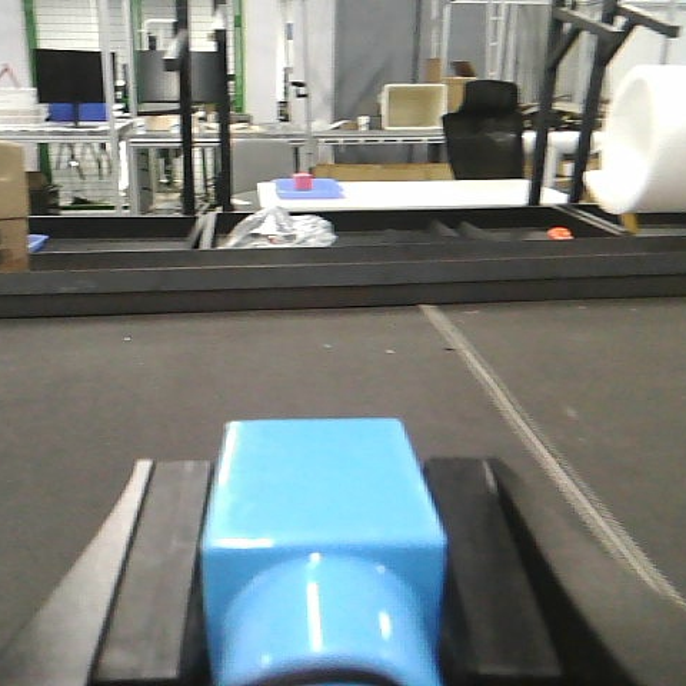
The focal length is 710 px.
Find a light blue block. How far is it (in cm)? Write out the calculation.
Pixel: (323, 539)
Opposite edges: (202, 552), (445, 552)
Span in pixels = 445 - 202 = 243 px
Physical span ≈ 2.9 cm
Depth = focal length · physical span / span in pixels = 710 · 2.9 / 243 = 8.5 cm
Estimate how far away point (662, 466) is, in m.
0.72
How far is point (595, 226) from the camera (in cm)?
184.0
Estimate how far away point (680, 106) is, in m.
1.40
